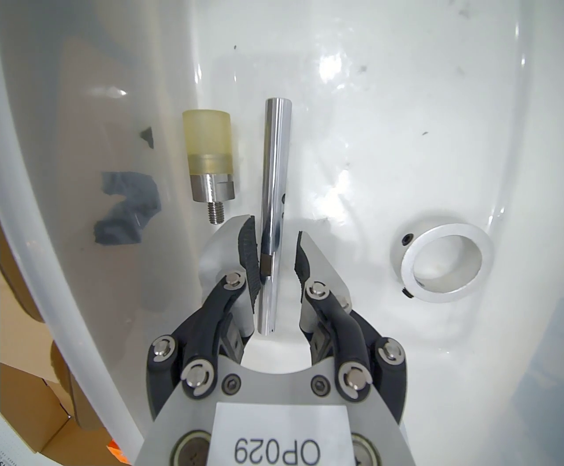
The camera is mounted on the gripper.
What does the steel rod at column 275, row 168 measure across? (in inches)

0.5 inches

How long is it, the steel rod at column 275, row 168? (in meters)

Around 0.153 meters long.

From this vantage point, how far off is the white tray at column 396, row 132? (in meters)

Depth: 0.110 meters.

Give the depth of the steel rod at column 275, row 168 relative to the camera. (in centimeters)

Somewhere near 11.8 centimeters.

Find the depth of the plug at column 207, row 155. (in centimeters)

I'd estimate 10.7 centimeters.

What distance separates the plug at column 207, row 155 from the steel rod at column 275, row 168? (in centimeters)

My estimate is 3.7 centimeters.

